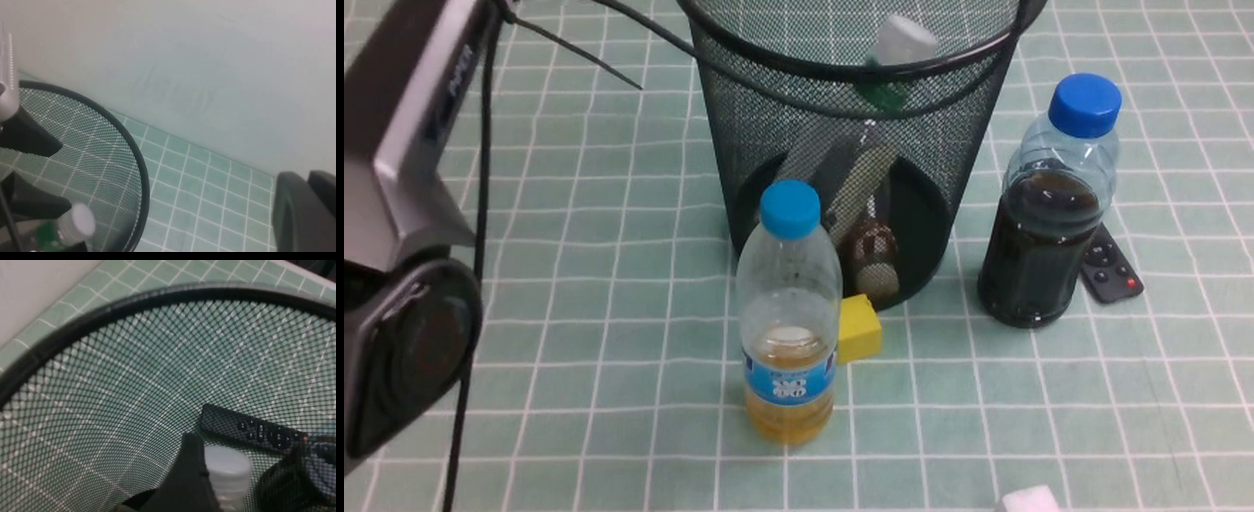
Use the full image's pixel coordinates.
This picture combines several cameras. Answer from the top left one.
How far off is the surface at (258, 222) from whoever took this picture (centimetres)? 70.1 centimetres, roughly.
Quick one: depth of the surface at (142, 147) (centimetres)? The surface at (142, 147) sits about 73.9 centimetres away.
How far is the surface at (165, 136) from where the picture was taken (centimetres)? Roughly 77.5 centimetres.
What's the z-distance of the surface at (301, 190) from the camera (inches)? I'd say 3.9 inches.
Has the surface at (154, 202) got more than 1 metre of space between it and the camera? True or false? False.
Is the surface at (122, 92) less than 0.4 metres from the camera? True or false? False.
